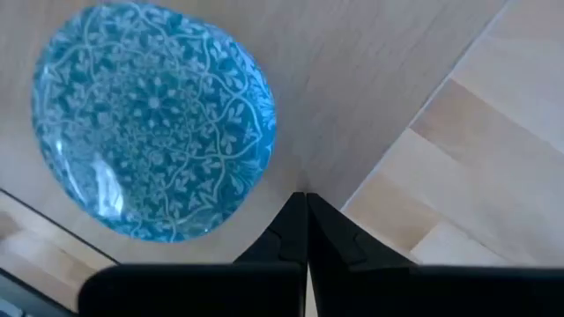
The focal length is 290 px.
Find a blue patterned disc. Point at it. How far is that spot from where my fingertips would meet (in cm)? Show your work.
Where the fingertips would meet: pixel (308, 206), depth ≈ 10.9 cm
Blue patterned disc: pixel (153, 106), depth ≈ 7.4 cm
Ahead = object depth − fingertip depth = 7.4 − 10.9 = -3.5 cm
Right of the fingertips ≈ -4.4 cm
Down from the fingertips ≈ -3.2 cm
Total distance = √(ahead² + right² + down²) = √((-3.5)² + (-4.4)² + (-3.2)²) = 6.5 cm
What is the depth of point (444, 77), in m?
0.09
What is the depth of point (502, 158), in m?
0.23
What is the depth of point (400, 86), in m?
0.09
